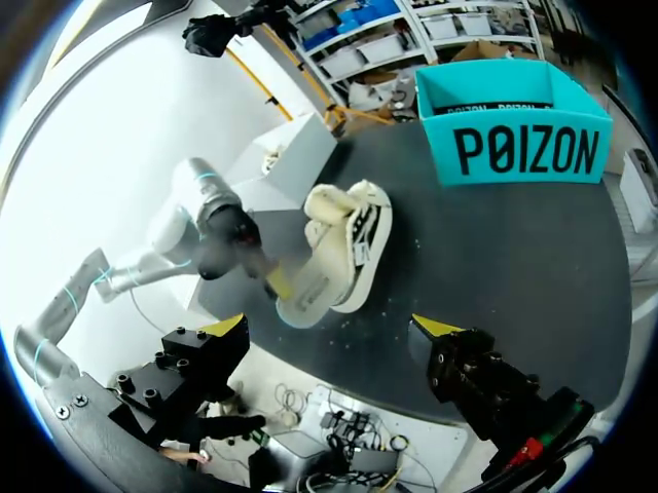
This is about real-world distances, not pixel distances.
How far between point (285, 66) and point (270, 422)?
3.08 metres

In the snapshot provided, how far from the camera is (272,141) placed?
778 mm

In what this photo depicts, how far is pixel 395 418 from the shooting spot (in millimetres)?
671

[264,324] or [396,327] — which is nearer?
[396,327]

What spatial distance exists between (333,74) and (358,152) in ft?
6.51

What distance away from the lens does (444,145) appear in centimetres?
29.7

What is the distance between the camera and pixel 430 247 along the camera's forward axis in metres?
0.34

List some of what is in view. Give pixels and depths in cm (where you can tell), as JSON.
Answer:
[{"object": "teal shoebox", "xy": [514, 143]}, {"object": "shoe", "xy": [345, 251], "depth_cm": 33.4}]

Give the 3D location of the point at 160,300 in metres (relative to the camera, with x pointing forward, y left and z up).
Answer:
(1.215, 1.249, -0.422)

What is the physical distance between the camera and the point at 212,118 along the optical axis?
55.83 inches

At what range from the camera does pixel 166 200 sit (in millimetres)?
1240

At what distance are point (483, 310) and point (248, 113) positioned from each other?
7.094 ft

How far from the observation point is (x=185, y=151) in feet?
4.28

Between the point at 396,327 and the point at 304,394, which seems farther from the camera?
the point at 304,394

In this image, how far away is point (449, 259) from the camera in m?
0.30

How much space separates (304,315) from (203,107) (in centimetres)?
192.2

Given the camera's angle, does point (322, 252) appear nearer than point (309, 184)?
Yes

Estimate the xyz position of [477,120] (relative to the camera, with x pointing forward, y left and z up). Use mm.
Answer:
(227, -219, 182)
